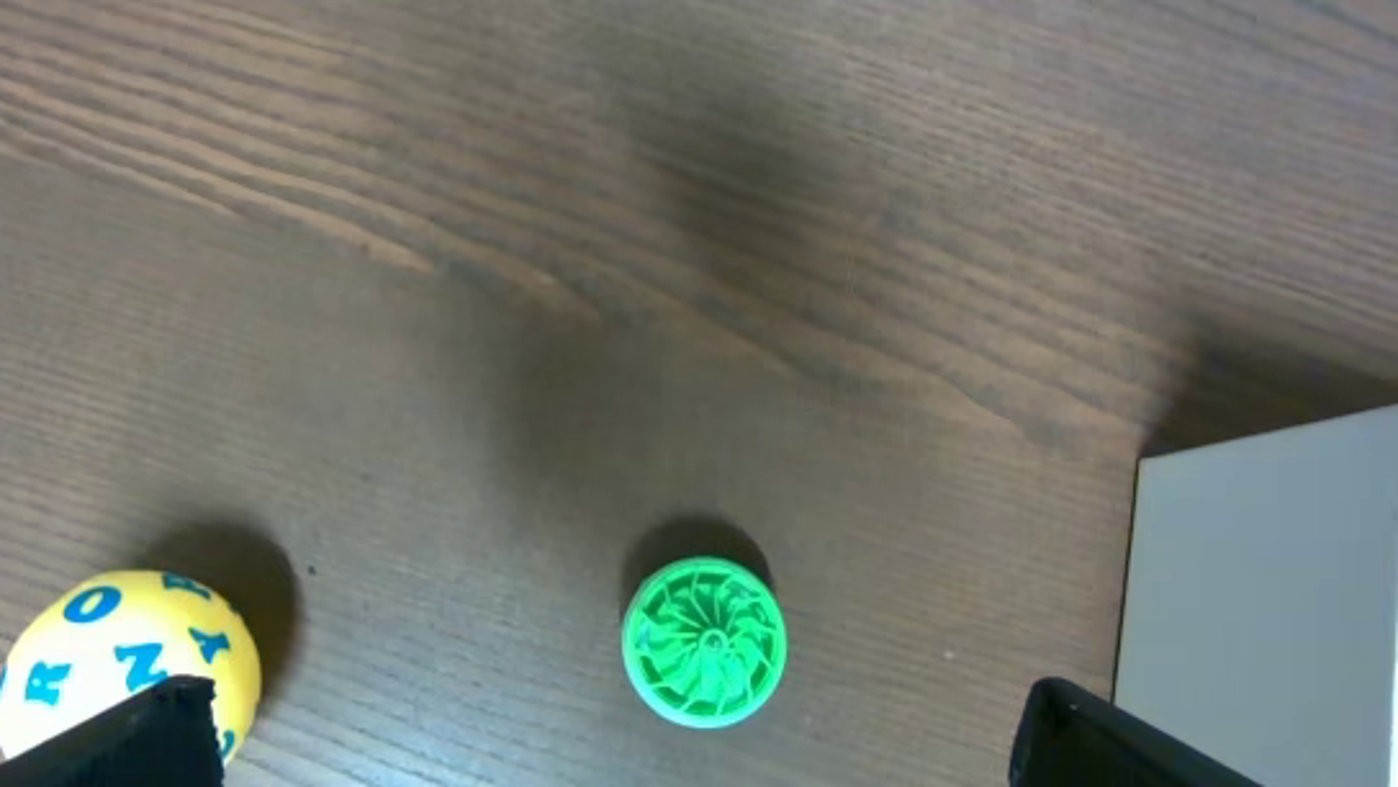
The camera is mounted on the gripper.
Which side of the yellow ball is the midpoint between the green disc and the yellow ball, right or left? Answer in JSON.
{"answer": "right"}
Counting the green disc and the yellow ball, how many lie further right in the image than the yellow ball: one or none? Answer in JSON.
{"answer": "one"}
